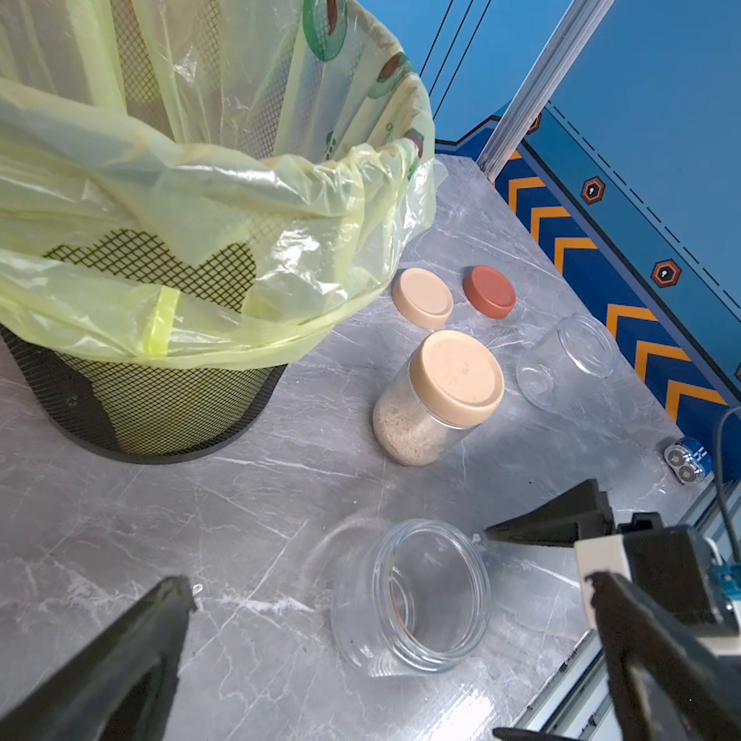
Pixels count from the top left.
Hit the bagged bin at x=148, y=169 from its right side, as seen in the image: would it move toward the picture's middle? no
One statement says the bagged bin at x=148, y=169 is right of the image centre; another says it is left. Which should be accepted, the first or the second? the second
